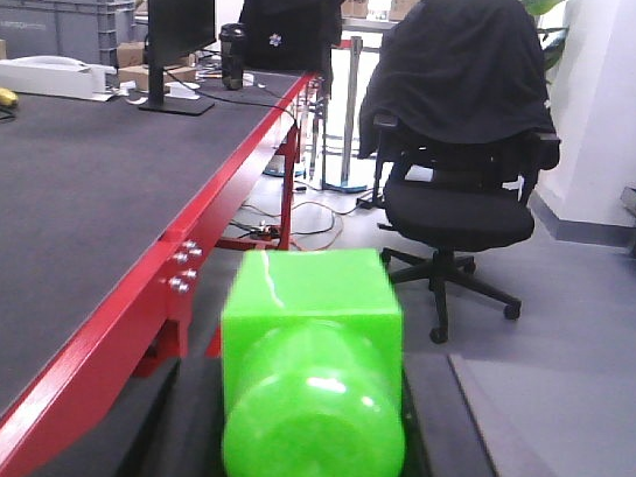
camera distance the monitor at (180, 28) minus the bright green block at (309, 378) - 1.34m.
deeper object, the point at (69, 114) vs the point at (321, 300) - The point at (69, 114).
viewer distance to the point at (483, 316) - 2.11m.
which farther the point at (300, 55) vs the point at (568, 127) - The point at (568, 127).
